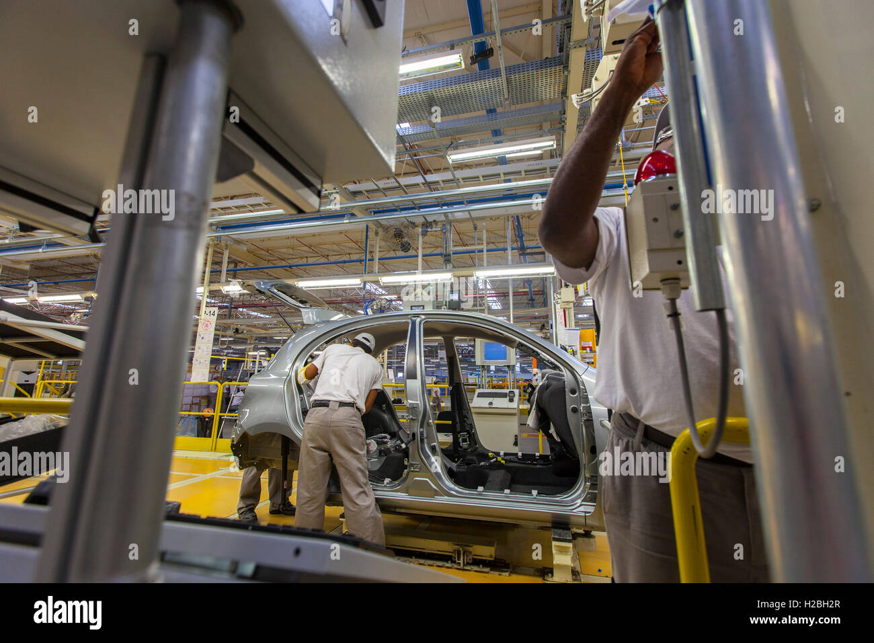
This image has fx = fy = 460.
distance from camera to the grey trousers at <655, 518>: 1196 mm
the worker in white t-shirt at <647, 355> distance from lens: 1250 mm
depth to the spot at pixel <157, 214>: 591 mm
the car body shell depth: 2913 mm
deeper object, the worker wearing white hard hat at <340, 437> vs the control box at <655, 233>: The worker wearing white hard hat
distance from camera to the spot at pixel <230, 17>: 655 mm
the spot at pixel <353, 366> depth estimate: 3212 mm
